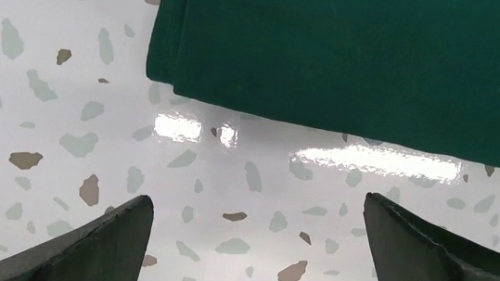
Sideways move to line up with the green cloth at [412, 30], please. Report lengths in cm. Looks like 7.6cm to the right.
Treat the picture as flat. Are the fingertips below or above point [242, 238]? The fingertips appear above point [242, 238] in the picture.
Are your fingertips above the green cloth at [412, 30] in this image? No.
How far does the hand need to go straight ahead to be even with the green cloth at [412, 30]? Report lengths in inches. The green cloth at [412, 30] is 3.2in ahead.
